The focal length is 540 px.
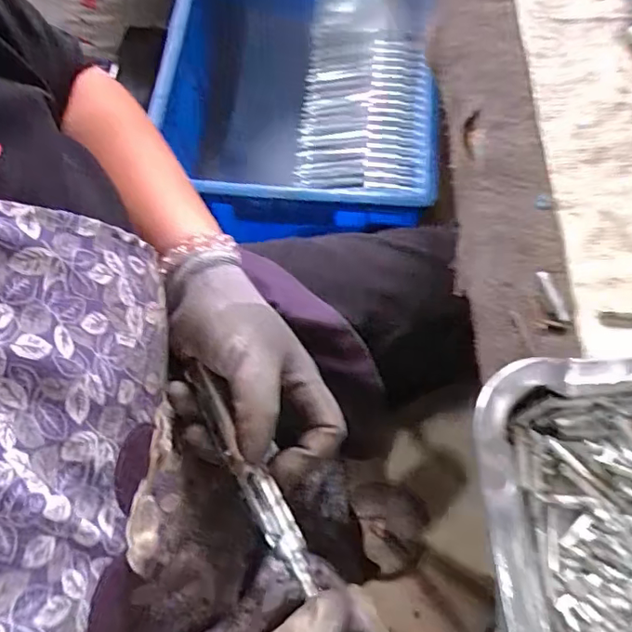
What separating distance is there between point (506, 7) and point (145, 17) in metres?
0.587

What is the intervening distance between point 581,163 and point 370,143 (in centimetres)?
31.7

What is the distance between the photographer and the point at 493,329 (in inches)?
11.61

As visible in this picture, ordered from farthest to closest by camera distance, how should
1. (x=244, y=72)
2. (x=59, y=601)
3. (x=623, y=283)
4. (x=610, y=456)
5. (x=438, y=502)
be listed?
1. (x=438, y=502)
2. (x=244, y=72)
3. (x=623, y=283)
4. (x=610, y=456)
5. (x=59, y=601)

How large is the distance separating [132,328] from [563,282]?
22.9 cm

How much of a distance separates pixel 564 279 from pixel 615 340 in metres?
0.042

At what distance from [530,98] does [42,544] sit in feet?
1.160

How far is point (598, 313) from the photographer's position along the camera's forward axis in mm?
295

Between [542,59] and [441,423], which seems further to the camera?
[441,423]

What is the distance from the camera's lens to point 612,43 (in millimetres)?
362

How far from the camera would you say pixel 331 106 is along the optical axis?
0.663 meters

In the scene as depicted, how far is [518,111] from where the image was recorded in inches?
13.50

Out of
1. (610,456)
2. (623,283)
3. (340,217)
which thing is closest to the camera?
(610,456)

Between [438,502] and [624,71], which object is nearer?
[624,71]

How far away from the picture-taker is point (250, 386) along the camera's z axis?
11.59 inches

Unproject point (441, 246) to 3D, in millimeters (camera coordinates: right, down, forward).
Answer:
(99, -55, 431)

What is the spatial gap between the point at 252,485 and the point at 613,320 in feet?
0.714

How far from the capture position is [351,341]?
0.416 metres

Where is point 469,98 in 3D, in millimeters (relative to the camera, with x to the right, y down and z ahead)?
(100, -141, 353)

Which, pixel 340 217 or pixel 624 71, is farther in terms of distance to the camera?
pixel 340 217

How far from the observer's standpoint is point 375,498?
82.2cm

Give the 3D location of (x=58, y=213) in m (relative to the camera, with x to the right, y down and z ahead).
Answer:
(-0.109, -0.043, 0.229)

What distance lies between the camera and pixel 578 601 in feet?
0.799
